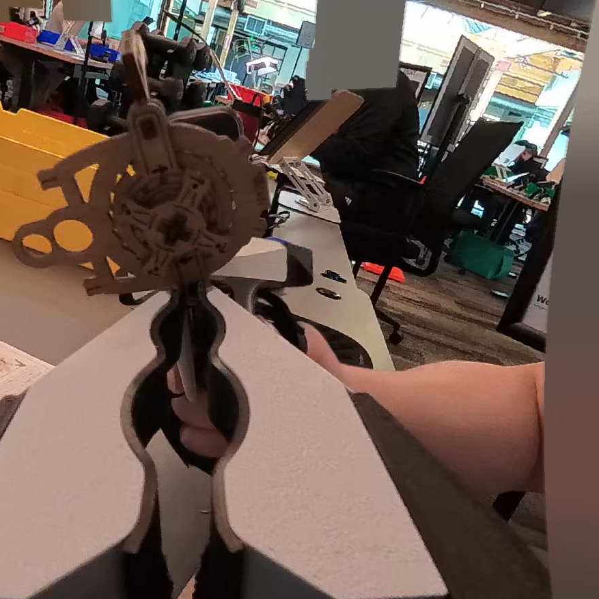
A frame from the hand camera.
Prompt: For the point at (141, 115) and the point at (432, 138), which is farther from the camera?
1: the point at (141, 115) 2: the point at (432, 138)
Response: 2

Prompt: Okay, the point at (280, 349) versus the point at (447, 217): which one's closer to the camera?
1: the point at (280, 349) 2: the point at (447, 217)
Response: 1

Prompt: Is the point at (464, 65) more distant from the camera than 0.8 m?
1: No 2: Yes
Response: 2

